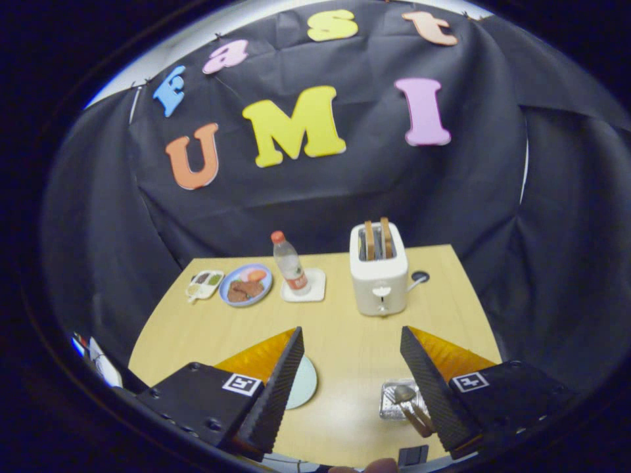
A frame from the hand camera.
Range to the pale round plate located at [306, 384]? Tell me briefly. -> 33.9 cm or so.
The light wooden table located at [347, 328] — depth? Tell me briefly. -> Maybe 46.9 cm.
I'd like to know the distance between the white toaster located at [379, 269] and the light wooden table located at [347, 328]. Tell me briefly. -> Around 20.1 cm, point to point.
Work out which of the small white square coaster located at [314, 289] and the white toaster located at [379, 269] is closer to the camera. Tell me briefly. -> The white toaster, I think.
